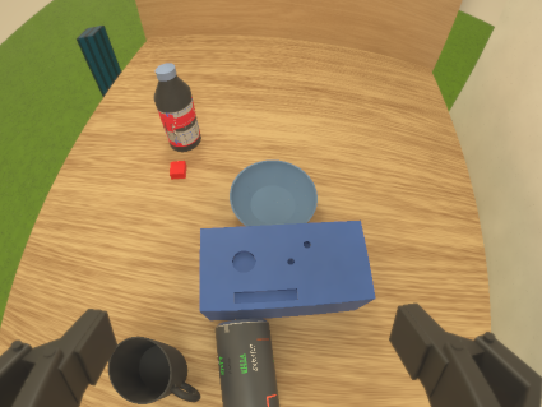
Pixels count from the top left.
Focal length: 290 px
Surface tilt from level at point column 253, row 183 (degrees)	38°
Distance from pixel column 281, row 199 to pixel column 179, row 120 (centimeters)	20 cm
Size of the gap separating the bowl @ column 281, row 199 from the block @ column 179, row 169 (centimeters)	9 cm
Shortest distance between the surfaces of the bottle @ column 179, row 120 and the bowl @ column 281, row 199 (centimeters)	12 cm
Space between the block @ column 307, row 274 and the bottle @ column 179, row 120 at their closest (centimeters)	20 cm
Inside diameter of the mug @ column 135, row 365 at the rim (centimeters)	7 cm
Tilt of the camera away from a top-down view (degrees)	30°
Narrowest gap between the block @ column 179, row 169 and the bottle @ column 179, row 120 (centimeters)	3 cm
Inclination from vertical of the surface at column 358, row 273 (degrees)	90°
